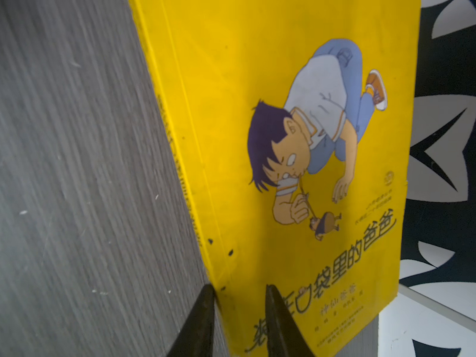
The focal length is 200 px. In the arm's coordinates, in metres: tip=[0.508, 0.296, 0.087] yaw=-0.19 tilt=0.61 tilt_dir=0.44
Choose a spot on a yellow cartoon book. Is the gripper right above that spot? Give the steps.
Yellow cartoon book: at (234, 92)
Spot straight below the gripper: (241, 294)
Gap right in the image ~ -0.005 m
Gap up in the image ~ 0.085 m
Image right, in the arm's axes = (cos(yaw), sin(yaw)) = (cos(-0.19), sin(-0.19)) = (0.982, -0.189)
Image up, in the arm's axes = (-sin(yaw), cos(yaw)) = (0.189, 0.982)
Move = gap right * image right + gap up * image up = -0.005 * (0.982, -0.189) + 0.085 * (0.189, 0.982) = (0.011, 0.084) m
New position = tip + move = (0.508, 0.296) + (0.011, 0.084) = (0.519, 0.380) m
Distance to move = sqrt(0.011**2 + 0.084**2) = 0.085 m
Lined up (within 0.02 m)? 0.085 >= 0.02, so no
